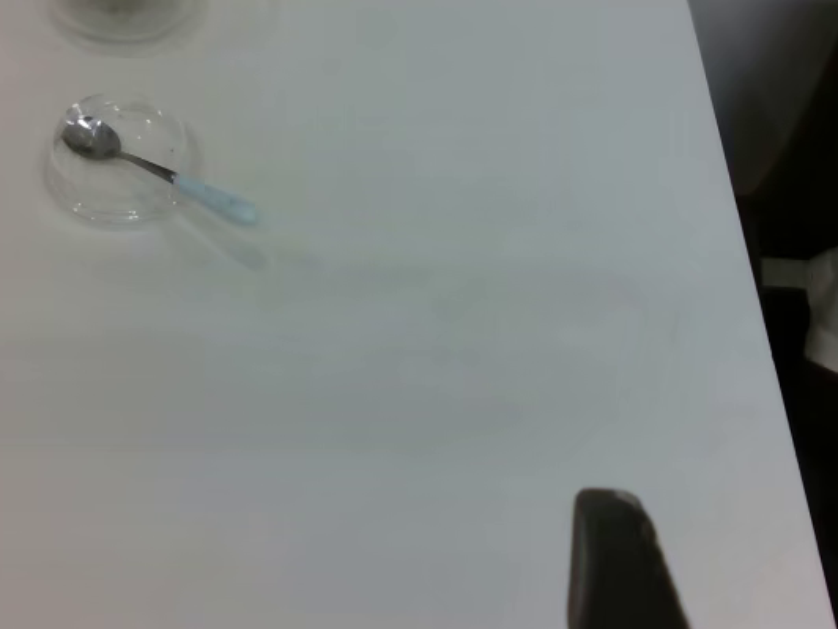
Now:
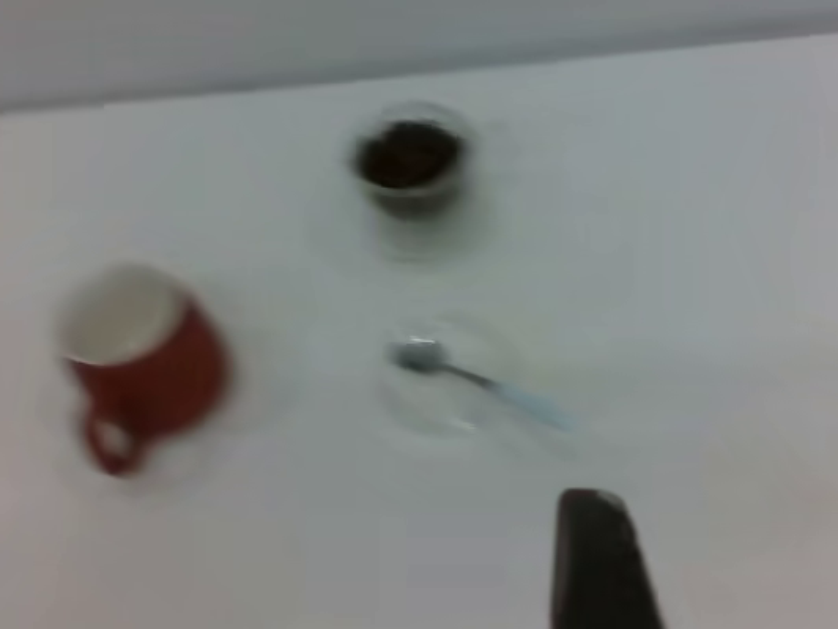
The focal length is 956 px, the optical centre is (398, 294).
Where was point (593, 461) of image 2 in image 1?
[274, 261]
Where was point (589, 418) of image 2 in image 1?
[276, 219]
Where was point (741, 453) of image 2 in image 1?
[420, 262]
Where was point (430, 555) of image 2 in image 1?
[88, 348]
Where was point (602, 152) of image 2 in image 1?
out of view
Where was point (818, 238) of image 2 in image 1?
[515, 67]
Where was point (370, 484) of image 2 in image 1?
[24, 272]
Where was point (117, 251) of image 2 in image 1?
out of view
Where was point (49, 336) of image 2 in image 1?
out of view
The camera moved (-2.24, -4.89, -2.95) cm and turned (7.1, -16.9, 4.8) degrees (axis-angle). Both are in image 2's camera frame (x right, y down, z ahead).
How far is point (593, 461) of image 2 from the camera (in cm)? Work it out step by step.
Match in image 1: (274, 261)
Lens distortion: small
Corrected for the turn = (274, 261) rotated by (-7.1, 16.9, -4.8) degrees = (561, 379)
Shift in y = 379 - 461 = -82 px
Pixels from centre = 379 - 294 = 85 px
Depth = (focal length * move down - pixels from centre * move ahead) / shift = (956 * (-4.89) - 85 * (-2.95)) / (-82) = (-4674.84 - (-250.75)) / (-82) = -4424.09 / (-82) = 54.0 cm
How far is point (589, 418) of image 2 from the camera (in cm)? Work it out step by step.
Match in image 1: (276, 219)
Lens distortion: small
Corrected for the turn = (276, 219) rotated by (-7.1, 16.9, -4.8) degrees = (559, 337)
Shift in y = 337 - 418 = -81 px
Pixels from centre = 337 - 294 = 43 px
Depth = (focal length * move down - pixels from centre * move ahead) / shift = (956 * (-4.89) - 43 * (-2.95)) / (-81) = (-4674.84 - (-126.85)) / (-81) = -4547.99 / (-81) = 56.1 cm
